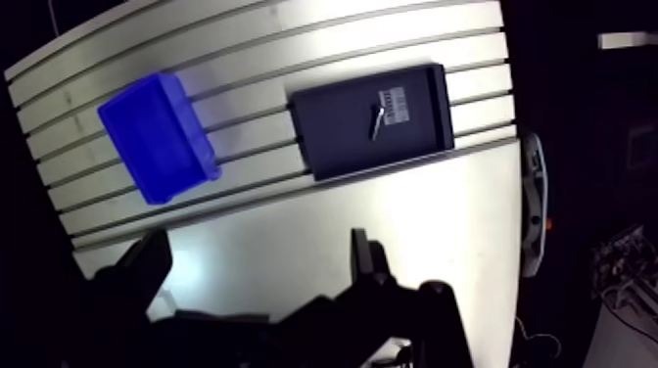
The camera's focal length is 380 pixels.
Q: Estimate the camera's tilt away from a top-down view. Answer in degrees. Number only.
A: 20
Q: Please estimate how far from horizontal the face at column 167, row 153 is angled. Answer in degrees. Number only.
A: 3
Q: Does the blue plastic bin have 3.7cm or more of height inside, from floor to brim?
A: Yes.
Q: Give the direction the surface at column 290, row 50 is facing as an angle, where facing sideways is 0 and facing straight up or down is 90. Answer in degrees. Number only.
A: 90
